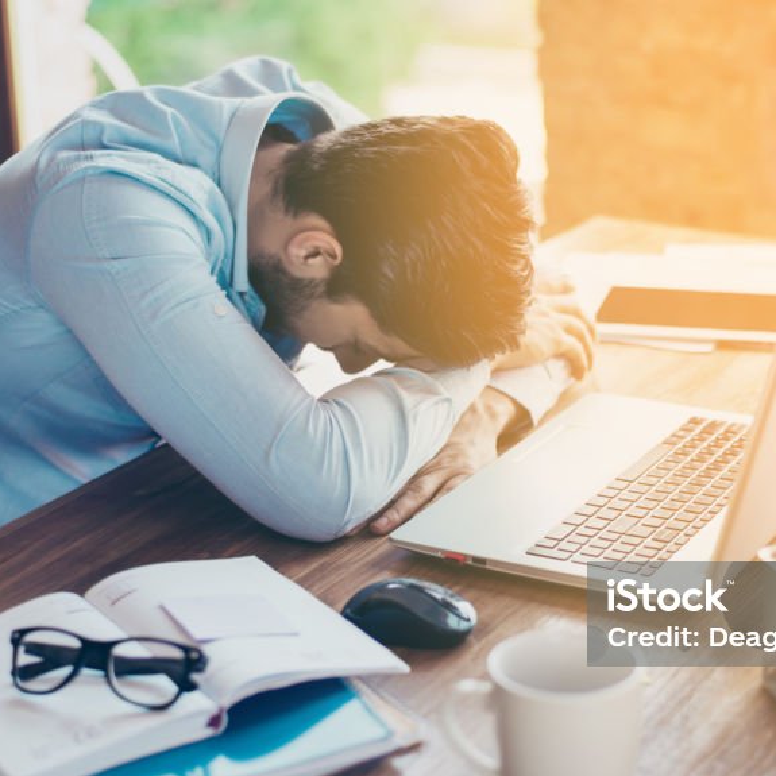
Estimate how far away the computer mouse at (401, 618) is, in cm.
106.1
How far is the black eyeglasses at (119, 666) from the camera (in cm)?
93.9
